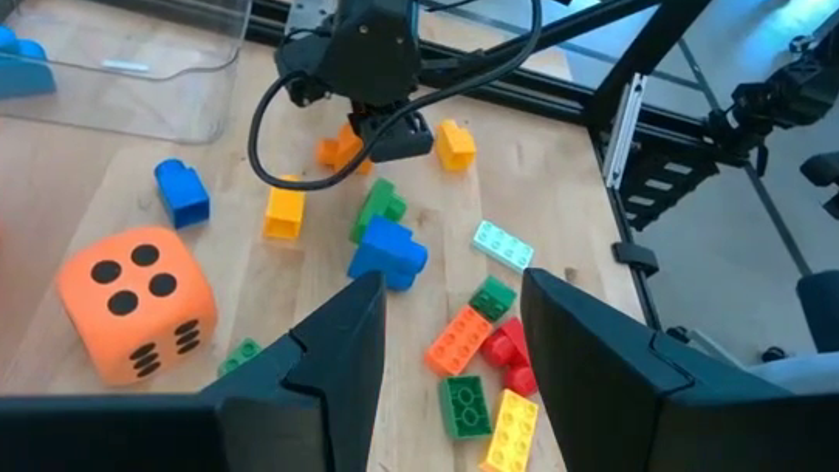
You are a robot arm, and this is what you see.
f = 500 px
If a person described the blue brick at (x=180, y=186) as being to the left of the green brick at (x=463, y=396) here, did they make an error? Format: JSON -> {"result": "no"}
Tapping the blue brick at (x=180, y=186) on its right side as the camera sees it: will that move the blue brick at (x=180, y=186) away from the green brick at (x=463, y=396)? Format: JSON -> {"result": "yes"}
